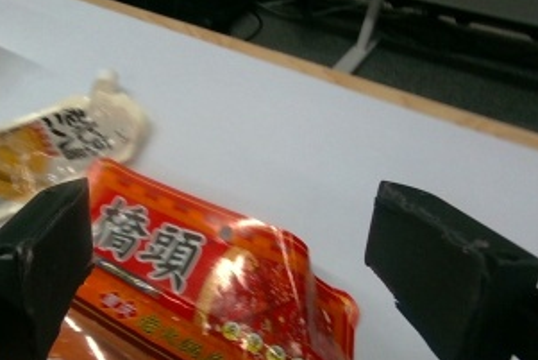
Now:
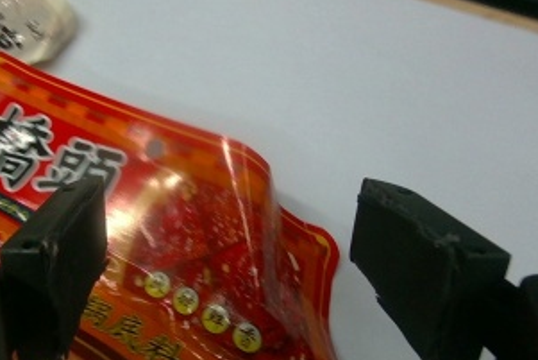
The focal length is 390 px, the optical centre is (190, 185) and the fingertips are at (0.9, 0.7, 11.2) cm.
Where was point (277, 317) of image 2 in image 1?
[319, 354]
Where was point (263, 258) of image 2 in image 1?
[307, 312]
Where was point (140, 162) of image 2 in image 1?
[215, 242]
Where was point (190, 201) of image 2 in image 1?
[253, 272]
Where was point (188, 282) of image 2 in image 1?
[255, 329]
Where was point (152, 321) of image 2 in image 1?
[231, 356]
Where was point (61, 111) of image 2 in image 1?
[154, 203]
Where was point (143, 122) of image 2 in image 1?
[216, 214]
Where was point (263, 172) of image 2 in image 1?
[304, 252]
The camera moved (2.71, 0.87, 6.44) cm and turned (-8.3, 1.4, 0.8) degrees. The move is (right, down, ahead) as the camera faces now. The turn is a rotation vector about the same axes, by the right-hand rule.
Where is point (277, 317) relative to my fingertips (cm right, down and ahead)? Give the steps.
Match in image 1: (319, 354)
Lens distortion: small
Corrected for the turn = (319, 354) rotated by (8.3, -1.4, -0.8) degrees = (304, 288)
Parallax in y = 288 - 317 = -29 px
Pixels from centre = 288 - 185 = 103 px
Depth = (focal length * move down - pixels from centre * move ahead) / parallax = (390 * 0.87 - 103 * 6.44) / (-29) = (339.3 - 663.32) / (-29) = -324.02 / (-29) = 11.2 cm
Right of the camera = (x - centre x) * depth / focal length = (277 - 190) * 11.2 / 390 = 2.5 cm
Down from the camera = (y - centre y) * depth / focal length = (317 - 185) * 11.2 / 390 = 3.8 cm
From the fingertips = (right, down, depth) - fingertips = (2.5, 3.8, 11.2) - (0.9, 0.7, 11.2) = (1.6, 3.1, 0.0) cm
Between the fingers? no
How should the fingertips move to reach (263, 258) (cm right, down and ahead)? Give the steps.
Match in image 1: (307, 312)
Lens distortion: small
Corrected for the turn = (307, 312) rotated by (8.3, -1.4, -0.8) degrees = (294, 250)
Parallax in x = 294 - 263 = 31 px
Pixels from centre = 294 - 190 = 104 px
Depth = (focal length * move right - pixels from centre * move ahead) / parallax = (390 * 2.71 - 104 * 6.44) / 31 = (1056.9 - 669.76) / 31 = 387.14 / 31 = 12.5 cm
Right of the camera = (x - centre x) * depth / focal length = (263 - 190) * 12.5 / 390 = 2.3 cm
Down from the camera = (y - centre y) * depth / focal length = (258 - 185) * 12.5 / 390 = 2.3 cm
From the fingertips = (right, down, depth) - fingertips = (2.3, 2.3, 12.5) - (0.9, 0.7, 11.2) = (1.4, 1.6, 1.3) cm
Between the fingers? no
